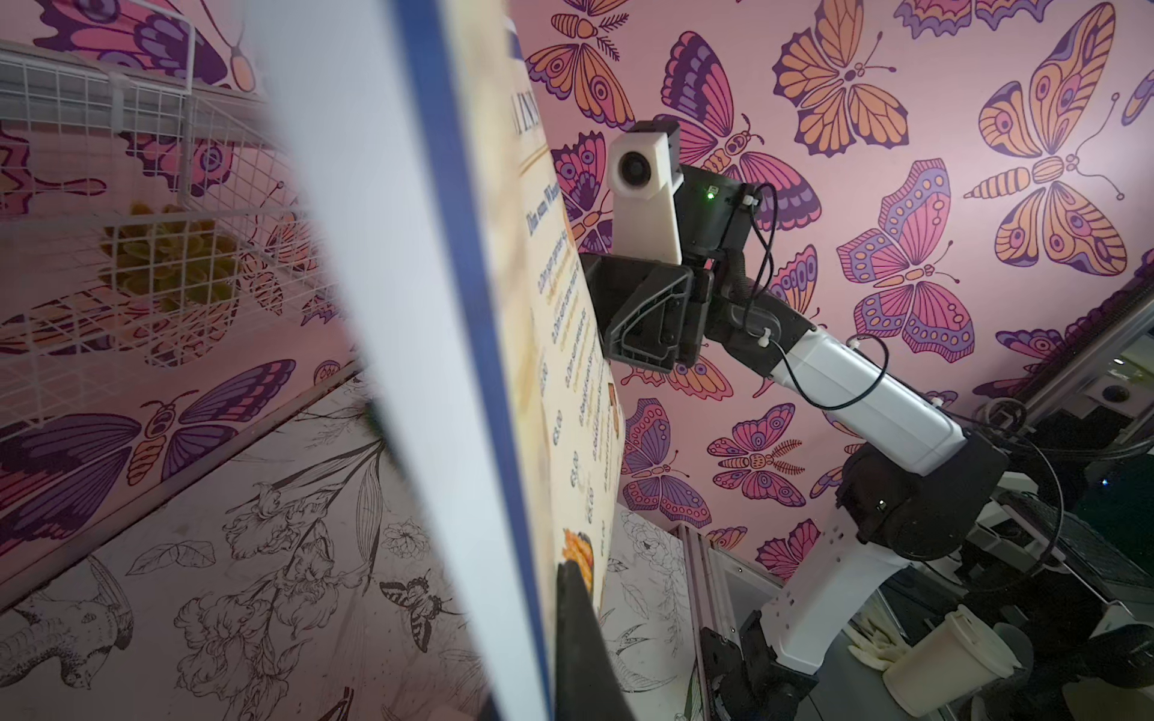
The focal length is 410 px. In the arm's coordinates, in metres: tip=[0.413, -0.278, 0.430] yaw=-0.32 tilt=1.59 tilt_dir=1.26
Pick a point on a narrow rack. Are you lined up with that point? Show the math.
Narrow rack: at (157, 187)
Going straight down, the gripper lands: below the image
Gap right in the image ≈ -0.326 m
Gap up in the image ≈ 0.293 m
Image right, in the arm's axes = (cos(yaw), sin(yaw)) = (cos(-0.32), sin(-0.32)) = (0.949, -0.315)
Image up, in the arm's axes = (-sin(yaw), cos(yaw)) = (0.315, 0.949)
Move = gap right * image right + gap up * image up = -0.326 * (0.949, -0.315) + 0.293 * (0.315, 0.949) = (-0.217, 0.381) m
New position = tip + move = (0.413, -0.278) + (-0.217, 0.381) = (0.196, 0.103) m
Distance to move = sqrt((-0.217)^2 + 0.381^2) = 0.438 m
Lined up (within 0.02 m)? 0.438 >= 0.02, so no
